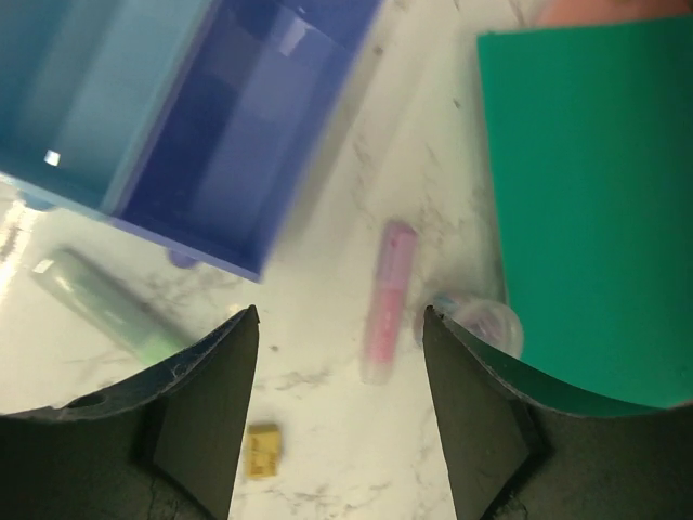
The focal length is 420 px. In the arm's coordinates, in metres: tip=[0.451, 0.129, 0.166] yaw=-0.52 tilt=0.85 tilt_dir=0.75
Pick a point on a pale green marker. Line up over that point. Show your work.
Pale green marker: pixel (63, 273)
Going straight down, the gripper lands at: (269, 277)
Offset right in the image ≈ -0.123 m
Offset up in the image ≈ 0.007 m
Image right, in the arm's axes = (cos(yaw), sin(yaw)) = (cos(-0.52), sin(-0.52)) = (0.868, -0.497)
Image up, in the arm's axes = (-sin(yaw), cos(yaw)) = (0.497, 0.868)
Move = offset right · image right + offset up · image up = -0.123 · (0.868, -0.497) + 0.007 · (0.497, 0.868) = (-0.103, 0.067) m
Target = tip + move = (0.451, 0.129) + (-0.103, 0.067) = (0.348, 0.196) m
Length of the move = √((-0.103)² + 0.067²) = 0.123 m
Lined up to begin with (within 0.02 m)? 0.123 ≥ 0.02, so no
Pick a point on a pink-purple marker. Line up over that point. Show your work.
Pink-purple marker: pixel (397, 248)
Going straight down, the gripper lands at: (269, 277)
Offset right in the image ≈ 0.097 m
Offset up in the image ≈ 0.018 m
Image right, in the arm's axes = (cos(yaw), sin(yaw)) = (cos(-0.52), sin(-0.52)) = (0.868, -0.497)
Image up, in the arm's axes = (-sin(yaw), cos(yaw)) = (0.497, 0.868)
Move = offset right · image right + offset up · image up = 0.097 · (0.868, -0.497) + 0.018 · (0.497, 0.868) = (0.093, -0.033) m
Target = tip + move = (0.451, 0.129) + (0.093, -0.033) = (0.544, 0.096) m
Length of the move = √(0.093² + (-0.033)²) = 0.099 m
Lined up to begin with (within 0.02 m)? 0.099 ≥ 0.02, so no
